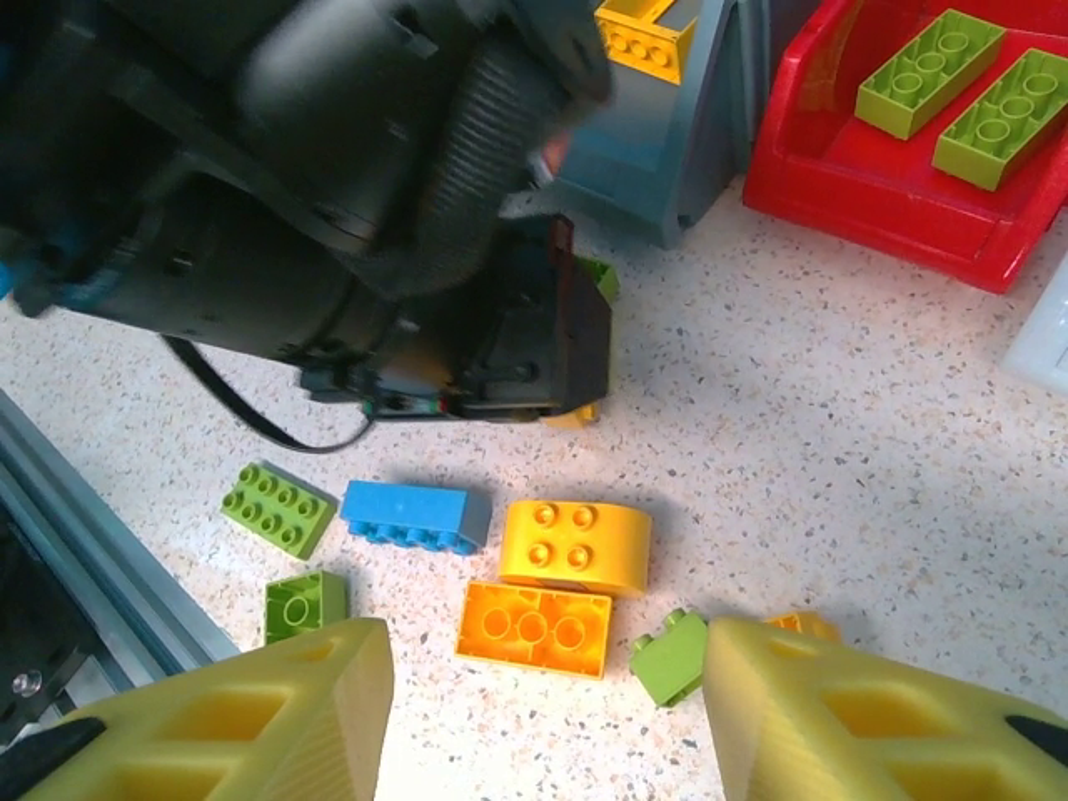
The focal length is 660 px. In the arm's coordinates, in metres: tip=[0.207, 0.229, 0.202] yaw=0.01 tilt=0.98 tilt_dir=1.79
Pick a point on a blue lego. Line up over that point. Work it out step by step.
Blue lego: at (428, 518)
Spot straight below the gripper: (692, 714)
Offset right in the image ~ -0.103 m
Offset up in the image ~ 0.080 m
Image right, in the arm's axes = (cos(yaw), sin(yaw)) = (cos(0.01), sin(0.01)) = (1.000, 0.010)
Image up, in the arm's axes = (-sin(yaw), cos(yaw)) = (-0.010, 1.000)
Move = offset right * image right + offset up * image up = -0.103 * (1.000, 0.010) + 0.080 * (-0.010, 1.000) = (-0.104, 0.079) m
New position = tip + move = (0.207, 0.229) + (-0.104, 0.079) = (0.103, 0.308) m
Distance to move = sqrt((-0.104)**2 + 0.079**2) = 0.131 m
Lined up before moving (within 0.02 m)? 0.131 >= 0.02, so no
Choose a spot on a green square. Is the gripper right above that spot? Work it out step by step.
Green square: at (309, 601)
Spot straight below the gripper: (692, 714)
Offset right in the image ~ -0.170 m
Offset up in the image ~ 0.050 m
Image right, in the arm's axes = (cos(yaw), sin(yaw)) = (cos(0.01), sin(0.01)) = (1.000, 0.010)
Image up, in the arm's axes = (-sin(yaw), cos(yaw)) = (-0.010, 1.000)
Move = offset right * image right + offset up * image up = -0.170 * (1.000, 0.010) + 0.050 * (-0.010, 1.000) = (-0.171, 0.048) m
New position = tip + move = (0.207, 0.229) + (-0.171, 0.048) = (0.036, 0.277) m
Distance to move = sqrt((-0.171)**2 + 0.048**2) = 0.178 m
Lined up (within 0.02 m)? 0.178 >= 0.02, so no
